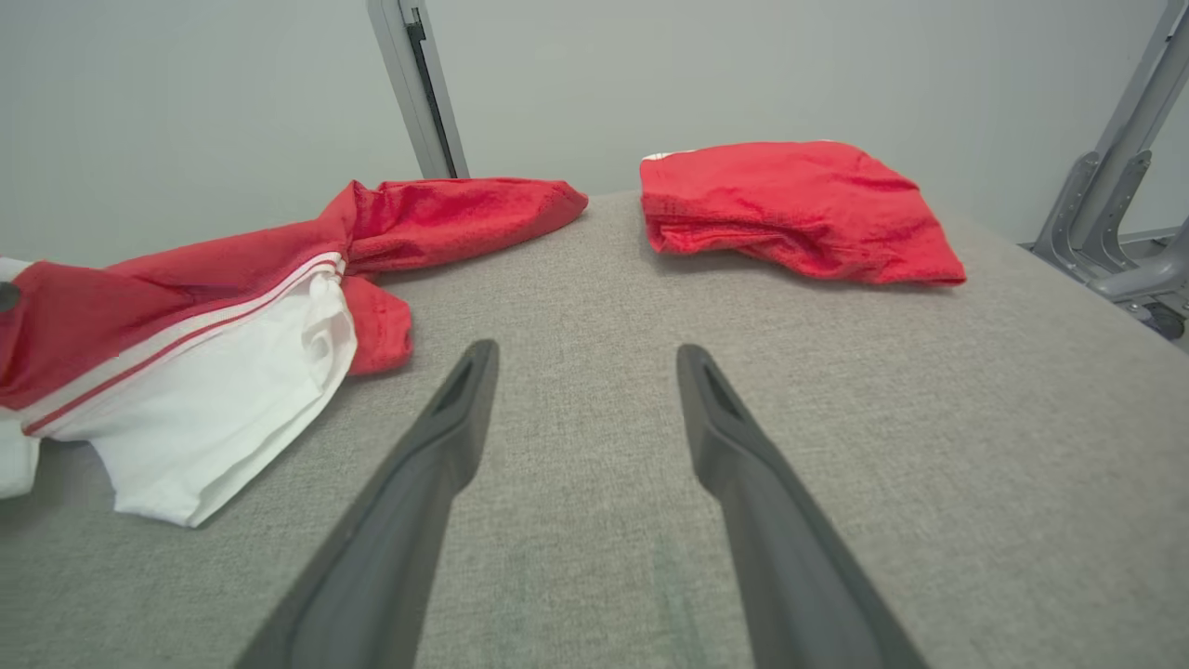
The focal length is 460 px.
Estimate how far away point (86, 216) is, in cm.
64.4
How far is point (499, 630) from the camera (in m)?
0.134
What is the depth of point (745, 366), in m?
0.205
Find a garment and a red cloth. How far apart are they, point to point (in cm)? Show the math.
Garment: at (179, 354), depth ≈ 22.3 cm
Red cloth: at (794, 203), depth ≈ 24.4 cm
Gap in the image plane ≈ 32.7 cm
Depth gap = 24.4 − 22.3 = 2.1 cm
Straight-line distance = √(gap in the image plane² + depth gap²) = √(32.7² + 2.1²) = 32.8 cm
